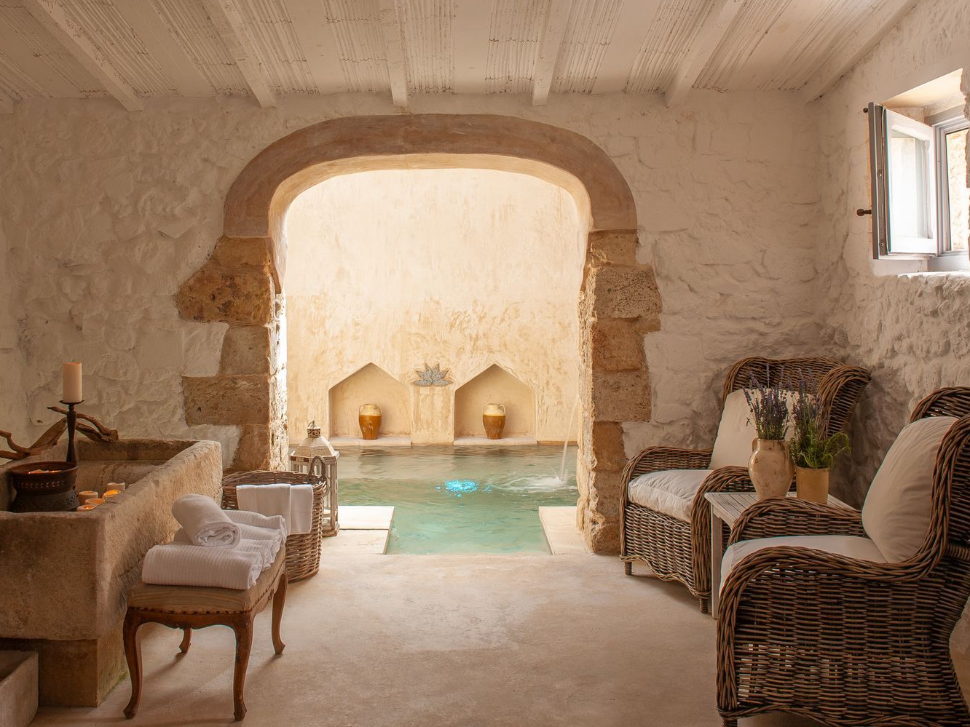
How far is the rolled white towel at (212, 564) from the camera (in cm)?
264.8
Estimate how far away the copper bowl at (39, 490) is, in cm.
305.5
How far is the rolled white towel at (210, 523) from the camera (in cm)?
280.3
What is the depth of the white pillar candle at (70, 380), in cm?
328.5
